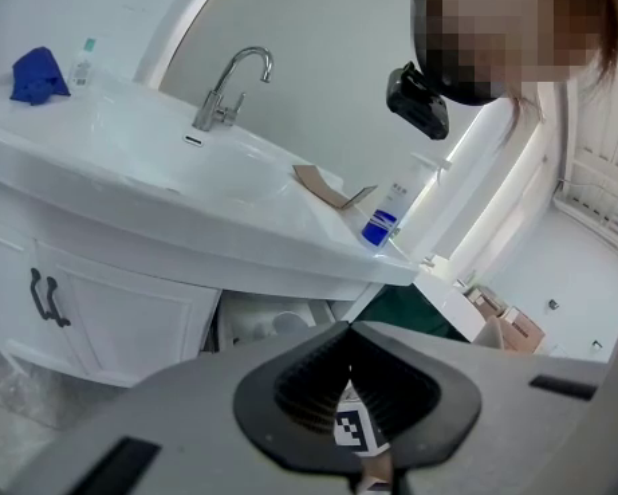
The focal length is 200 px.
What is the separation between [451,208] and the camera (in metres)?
1.16

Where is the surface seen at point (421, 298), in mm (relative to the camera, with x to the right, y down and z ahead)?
(409, 199, 669)

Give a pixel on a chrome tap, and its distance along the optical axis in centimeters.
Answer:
(208, 110), 45.9 centimeters

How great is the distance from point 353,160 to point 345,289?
0.77m

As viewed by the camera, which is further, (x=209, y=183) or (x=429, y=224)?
(x=429, y=224)

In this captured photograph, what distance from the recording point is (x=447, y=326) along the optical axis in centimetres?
62.2

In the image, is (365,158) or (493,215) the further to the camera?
(493,215)

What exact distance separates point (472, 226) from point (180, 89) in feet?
8.38

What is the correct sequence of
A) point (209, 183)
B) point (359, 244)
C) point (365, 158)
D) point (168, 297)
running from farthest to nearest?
point (365, 158)
point (209, 183)
point (359, 244)
point (168, 297)

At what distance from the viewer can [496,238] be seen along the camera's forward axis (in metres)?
2.11

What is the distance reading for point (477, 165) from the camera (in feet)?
3.26

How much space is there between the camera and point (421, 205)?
50.27 inches

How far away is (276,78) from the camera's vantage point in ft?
2.06

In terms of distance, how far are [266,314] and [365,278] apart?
0.855 feet

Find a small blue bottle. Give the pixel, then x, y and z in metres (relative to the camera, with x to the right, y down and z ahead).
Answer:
(385, 224), at (0.161, -0.047, 0.404)

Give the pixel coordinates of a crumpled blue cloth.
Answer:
[38,77]

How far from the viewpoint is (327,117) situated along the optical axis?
2.558 ft

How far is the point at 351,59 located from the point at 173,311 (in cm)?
102.2

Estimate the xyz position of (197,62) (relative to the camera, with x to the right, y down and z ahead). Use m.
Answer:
(-0.426, -0.626, 0.515)

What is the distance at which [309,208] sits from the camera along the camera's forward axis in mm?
470
